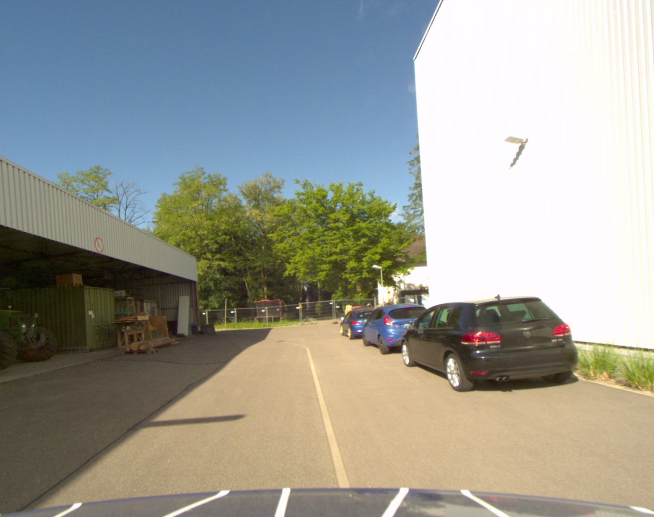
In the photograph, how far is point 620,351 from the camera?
824 centimetres

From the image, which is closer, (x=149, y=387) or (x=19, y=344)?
(x=149, y=387)

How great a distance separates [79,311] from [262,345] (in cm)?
811

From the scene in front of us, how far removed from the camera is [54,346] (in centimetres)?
1108

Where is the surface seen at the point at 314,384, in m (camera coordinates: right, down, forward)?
(-0.30, 2.85, 7.57)

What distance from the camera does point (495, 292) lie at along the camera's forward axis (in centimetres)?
1322

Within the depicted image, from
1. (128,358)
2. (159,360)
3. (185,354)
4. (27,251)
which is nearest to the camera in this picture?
(159,360)

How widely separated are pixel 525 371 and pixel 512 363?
0.25 metres

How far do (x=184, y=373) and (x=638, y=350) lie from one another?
10.5m

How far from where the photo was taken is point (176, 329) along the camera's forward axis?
23899mm

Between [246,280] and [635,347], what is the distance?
145ft

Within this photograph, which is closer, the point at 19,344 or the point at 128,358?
the point at 19,344

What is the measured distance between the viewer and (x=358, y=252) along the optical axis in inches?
1478

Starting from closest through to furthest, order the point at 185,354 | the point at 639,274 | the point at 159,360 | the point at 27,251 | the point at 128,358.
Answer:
the point at 639,274 < the point at 159,360 < the point at 128,358 < the point at 185,354 < the point at 27,251

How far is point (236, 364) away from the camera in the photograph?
10.1 m

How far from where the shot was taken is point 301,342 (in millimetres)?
17467

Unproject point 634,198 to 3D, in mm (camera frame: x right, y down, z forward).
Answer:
(6192, -1128, 8235)

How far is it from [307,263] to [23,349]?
26142mm

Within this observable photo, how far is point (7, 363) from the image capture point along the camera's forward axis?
29.4ft

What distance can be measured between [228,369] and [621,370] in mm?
8171

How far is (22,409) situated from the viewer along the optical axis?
213 inches

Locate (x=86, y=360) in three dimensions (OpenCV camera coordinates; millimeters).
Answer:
(-9119, 3771, 11768)

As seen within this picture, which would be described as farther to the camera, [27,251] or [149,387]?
[27,251]
